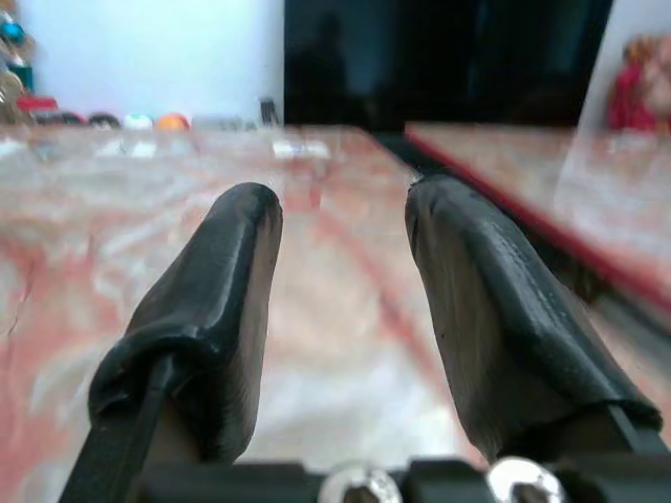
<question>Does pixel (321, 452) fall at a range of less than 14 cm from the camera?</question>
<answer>no</answer>
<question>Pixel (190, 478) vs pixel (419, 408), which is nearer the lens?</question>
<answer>pixel (190, 478)</answer>
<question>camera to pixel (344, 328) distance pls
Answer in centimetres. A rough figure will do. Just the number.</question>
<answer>32</answer>
